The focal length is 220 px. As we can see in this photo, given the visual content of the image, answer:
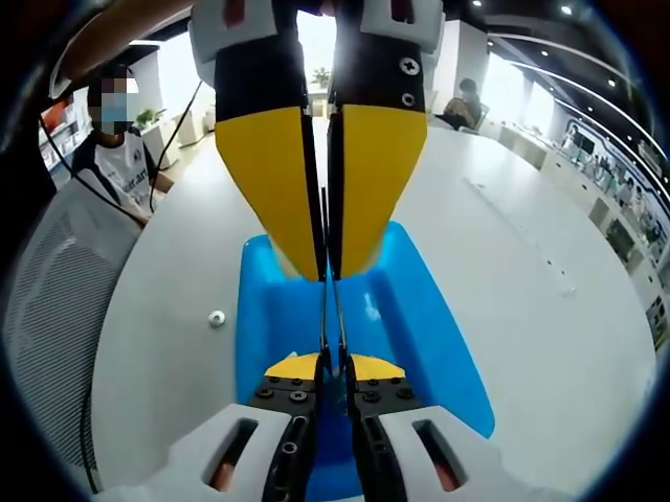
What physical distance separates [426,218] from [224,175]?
1.144 feet

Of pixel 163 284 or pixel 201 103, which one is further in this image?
pixel 201 103

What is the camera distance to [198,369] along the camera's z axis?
0.129 metres

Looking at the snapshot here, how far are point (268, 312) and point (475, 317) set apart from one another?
0.591ft

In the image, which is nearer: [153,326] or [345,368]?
[345,368]

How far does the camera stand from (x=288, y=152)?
0.147 ft

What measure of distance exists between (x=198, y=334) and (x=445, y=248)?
26.0 cm

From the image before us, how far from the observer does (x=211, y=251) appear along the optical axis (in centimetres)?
21.7

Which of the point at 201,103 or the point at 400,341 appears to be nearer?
the point at 400,341

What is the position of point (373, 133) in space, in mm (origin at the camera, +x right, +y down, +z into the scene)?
(8, -28, 44)

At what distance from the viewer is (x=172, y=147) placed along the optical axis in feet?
7.604

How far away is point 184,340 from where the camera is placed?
14.4 cm

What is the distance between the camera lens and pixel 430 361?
125 mm

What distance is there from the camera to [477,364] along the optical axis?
13.6 centimetres

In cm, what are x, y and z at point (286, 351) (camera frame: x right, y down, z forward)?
(-3.7, 6.9, 14.6)

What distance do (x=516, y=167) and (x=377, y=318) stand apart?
72.6 cm

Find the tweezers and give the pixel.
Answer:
(324, 315)

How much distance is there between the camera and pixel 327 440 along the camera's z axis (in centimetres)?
10.2
